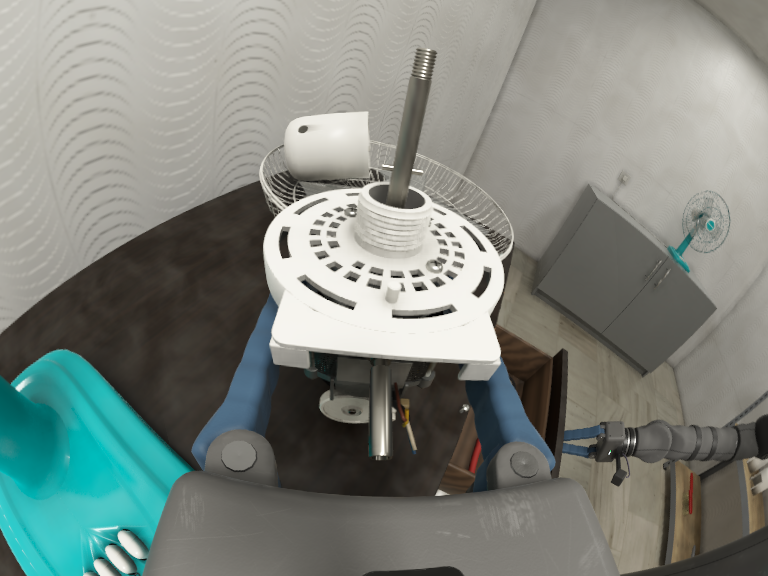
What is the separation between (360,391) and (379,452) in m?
0.07

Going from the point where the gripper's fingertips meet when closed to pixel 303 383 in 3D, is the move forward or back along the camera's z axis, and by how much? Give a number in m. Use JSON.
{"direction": "forward", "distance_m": 0.066}

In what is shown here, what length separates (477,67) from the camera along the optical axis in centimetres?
119.8

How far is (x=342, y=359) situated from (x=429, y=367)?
4.5cm

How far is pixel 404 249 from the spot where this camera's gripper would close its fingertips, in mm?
62

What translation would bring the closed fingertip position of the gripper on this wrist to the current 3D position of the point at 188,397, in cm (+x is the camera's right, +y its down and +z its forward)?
(-15.5, 8.8, 2.0)

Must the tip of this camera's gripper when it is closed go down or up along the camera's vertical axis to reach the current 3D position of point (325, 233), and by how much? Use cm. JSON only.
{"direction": "up", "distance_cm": 2.6}

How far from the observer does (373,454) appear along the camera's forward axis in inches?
3.24

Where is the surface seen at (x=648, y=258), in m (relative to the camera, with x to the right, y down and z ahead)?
(1.587, -0.177, 1.284)

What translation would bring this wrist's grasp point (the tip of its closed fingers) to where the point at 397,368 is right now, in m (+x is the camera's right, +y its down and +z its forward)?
(0.012, 0.035, -0.043)

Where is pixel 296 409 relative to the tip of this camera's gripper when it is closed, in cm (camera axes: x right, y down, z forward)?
(-6.6, 9.7, 4.7)

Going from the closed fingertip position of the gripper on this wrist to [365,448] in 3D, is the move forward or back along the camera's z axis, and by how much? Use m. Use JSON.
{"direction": "forward", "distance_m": 0.039}

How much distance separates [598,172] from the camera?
1663 millimetres

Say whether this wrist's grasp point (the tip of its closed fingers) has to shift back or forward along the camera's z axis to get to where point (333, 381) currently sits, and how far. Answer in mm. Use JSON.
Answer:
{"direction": "back", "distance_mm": 33}

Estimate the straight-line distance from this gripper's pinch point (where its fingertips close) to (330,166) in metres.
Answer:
0.30

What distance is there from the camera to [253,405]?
78 millimetres

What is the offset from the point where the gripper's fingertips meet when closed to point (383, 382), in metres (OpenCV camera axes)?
(0.005, 0.031, -0.075)

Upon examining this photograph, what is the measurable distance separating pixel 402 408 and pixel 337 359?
1.51 inches

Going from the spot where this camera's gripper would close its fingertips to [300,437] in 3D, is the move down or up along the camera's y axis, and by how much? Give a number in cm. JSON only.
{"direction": "down", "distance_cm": 11.5}

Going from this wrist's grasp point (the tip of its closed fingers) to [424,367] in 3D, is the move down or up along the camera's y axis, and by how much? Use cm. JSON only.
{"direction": "down", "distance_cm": 3.7}
